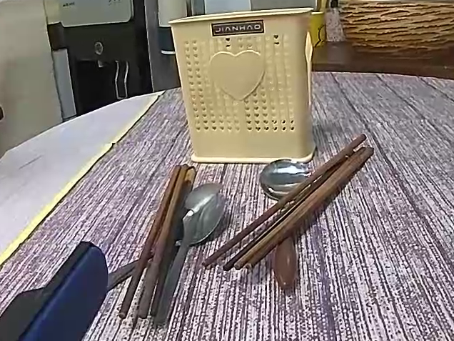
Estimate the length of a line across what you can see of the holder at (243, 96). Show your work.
Physical size ≈ 13.5 cm
Opposite edges: (181, 92), (310, 84)
Apparent size = √((310 - 181)² + (92 - 84)²) = 129 px
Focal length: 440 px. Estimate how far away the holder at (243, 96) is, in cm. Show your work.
Distance = focal length · physical size / apparent size = 440 · 13.5 / 129 = 46.0 cm
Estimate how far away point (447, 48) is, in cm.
98.6
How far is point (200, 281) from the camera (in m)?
0.269
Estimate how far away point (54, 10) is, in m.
1.131
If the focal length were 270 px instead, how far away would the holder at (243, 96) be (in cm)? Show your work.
Distance = focal length · physical size / apparent size = 270 · 13.5 / 129 = 28.3 cm
